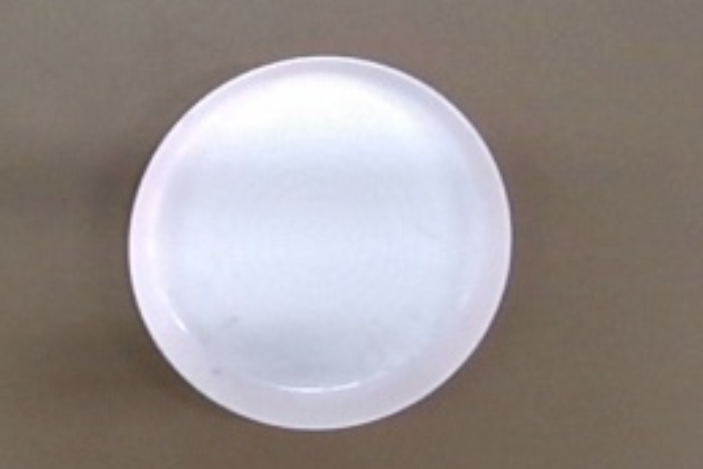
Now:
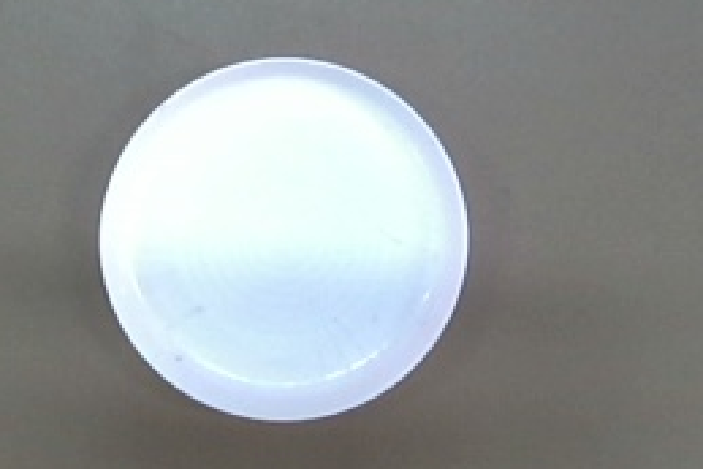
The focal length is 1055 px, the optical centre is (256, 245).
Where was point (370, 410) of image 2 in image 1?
[411, 412]
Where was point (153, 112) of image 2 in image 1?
[177, 122]
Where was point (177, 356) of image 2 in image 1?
[214, 369]
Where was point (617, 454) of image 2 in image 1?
[663, 435]
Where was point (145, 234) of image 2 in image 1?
[173, 247]
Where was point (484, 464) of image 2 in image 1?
[530, 455]
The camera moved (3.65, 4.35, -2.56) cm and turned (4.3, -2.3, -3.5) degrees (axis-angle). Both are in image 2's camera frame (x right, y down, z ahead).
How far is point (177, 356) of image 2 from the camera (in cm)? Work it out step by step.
Same point in image 1: (214, 369)
Lens distortion: small
Corrected for the turn = (214, 369) rotated by (-4.3, 2.3, 3.5) degrees = (246, 448)
Shift in y = 448 - 356 = 92 px
Pixels from centre = 448 - 245 = 203 px
Depth = (focal length * move down - pixels from centre * move ahead) / shift = (1055 * 4.35 - 203 * (-2.56)) / 92 = (4589.25 - (-519.68)) / 92 = 5108.93 / 92 = 55.5 cm
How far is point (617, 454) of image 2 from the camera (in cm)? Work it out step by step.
Same point in image 1: (663, 435)
Lens distortion: small
Corrected for the turn = (663, 435) rotated by (-4.3, 2.3, 3.5) degrees = (705, 549)
Shift in y = 549 - 454 = 95 px
Pixels from centre = 549 - 245 = 304 px
Depth = (focal length * move down - pixels from centre * move ahead) / shift = (1055 * 4.35 - 304 * (-2.56)) / 95 = (4589.25 - (-778.24)) / 95 = 5367.49 / 95 = 56.5 cm
